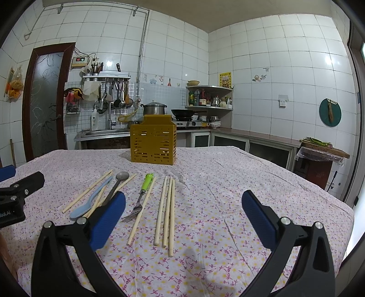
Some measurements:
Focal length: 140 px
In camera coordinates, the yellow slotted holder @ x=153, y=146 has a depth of 0.457 metres.
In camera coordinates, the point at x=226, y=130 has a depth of 1.660 metres.
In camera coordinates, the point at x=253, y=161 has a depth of 0.494 metres.
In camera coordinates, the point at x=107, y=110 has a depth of 1.452 metres.
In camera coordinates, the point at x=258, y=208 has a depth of 0.077 metres.
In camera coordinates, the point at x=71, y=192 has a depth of 0.234 metres.
